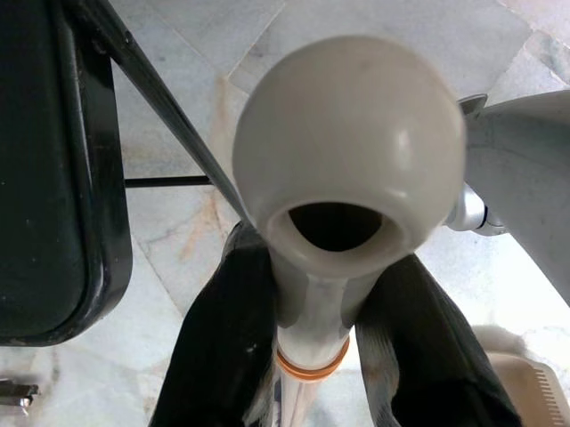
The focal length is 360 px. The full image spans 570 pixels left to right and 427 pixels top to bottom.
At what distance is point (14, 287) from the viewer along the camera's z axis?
10.81 inches

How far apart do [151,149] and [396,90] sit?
67.1cm

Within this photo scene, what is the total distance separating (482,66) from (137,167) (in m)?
0.632

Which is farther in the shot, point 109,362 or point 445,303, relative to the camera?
point 109,362

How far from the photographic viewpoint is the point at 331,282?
65 millimetres

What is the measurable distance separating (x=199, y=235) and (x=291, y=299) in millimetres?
664

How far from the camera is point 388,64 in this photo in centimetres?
7.9

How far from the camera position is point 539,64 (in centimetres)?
57.2

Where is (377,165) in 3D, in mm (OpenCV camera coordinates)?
(19, -10, 75)

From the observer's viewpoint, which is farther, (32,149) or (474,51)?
(474,51)

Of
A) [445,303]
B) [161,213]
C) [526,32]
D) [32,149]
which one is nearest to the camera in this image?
[445,303]

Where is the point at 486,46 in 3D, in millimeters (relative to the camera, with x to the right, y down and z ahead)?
(317, -266, 573)

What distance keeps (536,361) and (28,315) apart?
81.8cm

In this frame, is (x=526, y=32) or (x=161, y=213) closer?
(x=526, y=32)

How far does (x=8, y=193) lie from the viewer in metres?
0.255

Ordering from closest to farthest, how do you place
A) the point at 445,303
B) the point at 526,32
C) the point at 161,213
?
the point at 445,303, the point at 526,32, the point at 161,213

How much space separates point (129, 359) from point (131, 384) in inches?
2.87

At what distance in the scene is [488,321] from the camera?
2.234 ft

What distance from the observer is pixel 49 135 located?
244 mm

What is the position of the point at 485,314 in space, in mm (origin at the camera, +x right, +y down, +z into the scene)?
(372, 191, 678)

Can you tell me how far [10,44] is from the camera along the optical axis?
230mm

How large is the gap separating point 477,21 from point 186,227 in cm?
61.7

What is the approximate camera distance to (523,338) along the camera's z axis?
0.680 m
